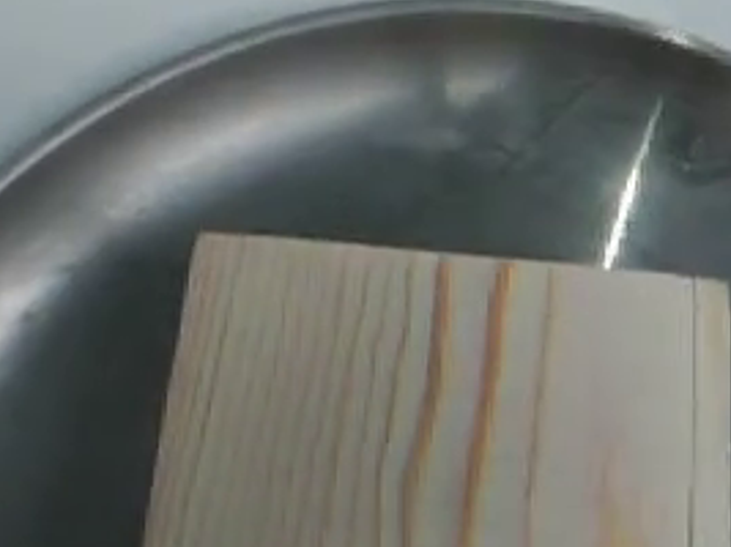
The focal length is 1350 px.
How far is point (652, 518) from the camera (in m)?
0.180
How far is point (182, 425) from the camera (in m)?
0.178
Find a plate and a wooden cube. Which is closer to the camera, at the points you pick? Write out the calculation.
Plate: pixel (403, 72), depth: about 29.0 cm
Wooden cube: pixel (447, 387), depth: about 18.3 cm
Comparison: 18.3 < 29.0
Closer: wooden cube
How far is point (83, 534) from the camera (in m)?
0.248
